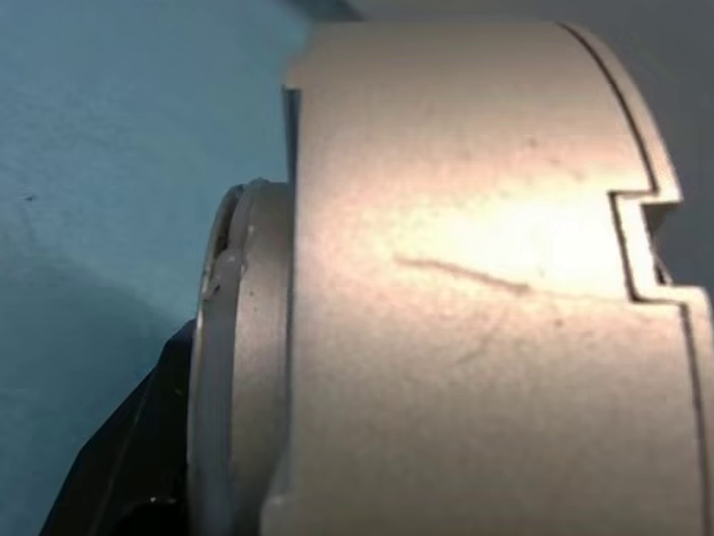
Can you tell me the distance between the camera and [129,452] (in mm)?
66

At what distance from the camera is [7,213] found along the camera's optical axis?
156mm

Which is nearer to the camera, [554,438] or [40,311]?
[554,438]

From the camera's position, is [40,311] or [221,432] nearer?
[221,432]

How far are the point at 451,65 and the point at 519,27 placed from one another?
14 mm

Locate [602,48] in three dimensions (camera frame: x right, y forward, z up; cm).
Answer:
(2.9, 7.4, 2.6)

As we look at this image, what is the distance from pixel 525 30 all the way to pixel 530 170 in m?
0.02

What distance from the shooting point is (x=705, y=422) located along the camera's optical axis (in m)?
0.06

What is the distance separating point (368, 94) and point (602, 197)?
0.085 feet

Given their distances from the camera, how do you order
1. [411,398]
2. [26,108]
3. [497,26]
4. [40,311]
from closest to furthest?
[411,398] → [497,26] → [40,311] → [26,108]

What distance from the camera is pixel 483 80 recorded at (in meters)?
0.07

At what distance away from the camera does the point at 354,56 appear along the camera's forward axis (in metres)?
0.07

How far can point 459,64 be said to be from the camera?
6.9 cm

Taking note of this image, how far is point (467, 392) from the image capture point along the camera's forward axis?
5.5 centimetres

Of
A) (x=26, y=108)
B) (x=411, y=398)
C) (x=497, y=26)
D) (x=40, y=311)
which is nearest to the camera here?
(x=411, y=398)

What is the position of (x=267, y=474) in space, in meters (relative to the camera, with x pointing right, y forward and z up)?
(-0.009, 0.062, -0.020)

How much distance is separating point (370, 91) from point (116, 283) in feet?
0.40

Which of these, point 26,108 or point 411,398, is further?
point 26,108

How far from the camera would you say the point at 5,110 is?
175 millimetres

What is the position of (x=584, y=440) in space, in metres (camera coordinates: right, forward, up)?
(0.020, 0.056, -0.015)

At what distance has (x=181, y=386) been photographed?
0.07m

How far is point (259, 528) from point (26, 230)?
126mm
